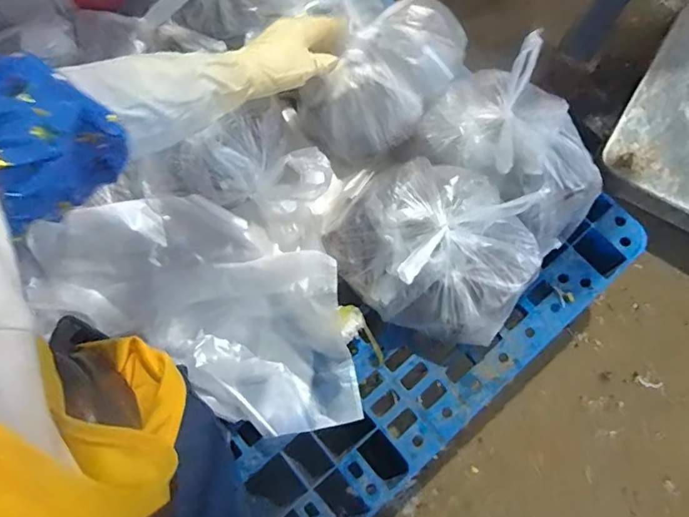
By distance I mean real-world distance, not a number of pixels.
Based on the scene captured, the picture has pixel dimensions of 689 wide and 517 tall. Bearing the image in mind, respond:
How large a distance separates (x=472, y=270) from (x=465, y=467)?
33.5 centimetres

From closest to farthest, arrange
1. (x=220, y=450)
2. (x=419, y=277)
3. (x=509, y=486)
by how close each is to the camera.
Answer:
(x=220, y=450), (x=419, y=277), (x=509, y=486)

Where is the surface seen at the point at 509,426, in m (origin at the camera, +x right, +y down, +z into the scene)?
(0.234, 0.238, 0.708)

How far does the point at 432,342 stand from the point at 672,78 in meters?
0.584

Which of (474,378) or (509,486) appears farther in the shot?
(509,486)

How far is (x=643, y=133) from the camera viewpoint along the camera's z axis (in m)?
0.754

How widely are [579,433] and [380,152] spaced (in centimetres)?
48.6

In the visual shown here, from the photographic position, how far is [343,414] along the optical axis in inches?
22.45

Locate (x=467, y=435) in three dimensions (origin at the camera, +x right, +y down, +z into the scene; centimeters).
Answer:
(17.6, 25.3, 71.0)

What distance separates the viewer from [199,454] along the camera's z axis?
0.402 m

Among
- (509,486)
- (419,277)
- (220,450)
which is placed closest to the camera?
(220,450)

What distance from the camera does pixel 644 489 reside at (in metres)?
0.693

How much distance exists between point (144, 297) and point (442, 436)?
0.379 metres

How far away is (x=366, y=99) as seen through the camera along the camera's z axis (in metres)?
0.564

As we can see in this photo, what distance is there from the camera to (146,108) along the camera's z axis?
1.271 feet

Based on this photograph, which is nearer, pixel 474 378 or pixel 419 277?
pixel 419 277

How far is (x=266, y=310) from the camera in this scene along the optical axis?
558 mm

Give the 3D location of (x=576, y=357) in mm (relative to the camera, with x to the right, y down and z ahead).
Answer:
(345, 148, 743)

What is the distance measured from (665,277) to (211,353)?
0.690 meters

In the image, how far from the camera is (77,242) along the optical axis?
56.5cm

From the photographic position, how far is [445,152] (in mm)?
581

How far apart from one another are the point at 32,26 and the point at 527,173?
21.42 inches

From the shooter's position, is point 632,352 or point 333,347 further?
point 632,352
